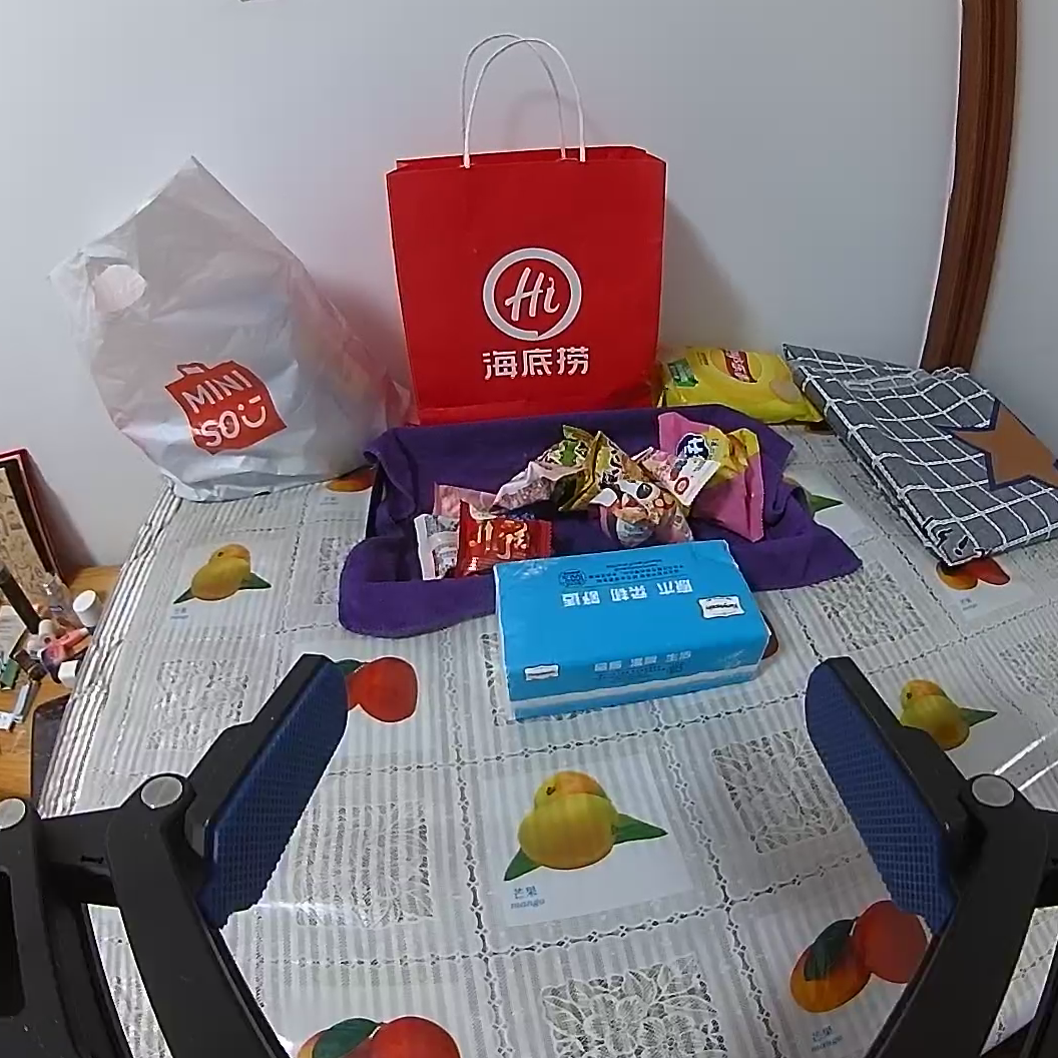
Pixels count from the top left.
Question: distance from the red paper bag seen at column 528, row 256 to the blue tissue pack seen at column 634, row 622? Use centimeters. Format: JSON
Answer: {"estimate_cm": 31.5}

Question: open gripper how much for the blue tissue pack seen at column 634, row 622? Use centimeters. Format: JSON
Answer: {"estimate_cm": 9.3}

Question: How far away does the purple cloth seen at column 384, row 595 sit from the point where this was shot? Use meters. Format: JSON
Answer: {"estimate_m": 0.394}

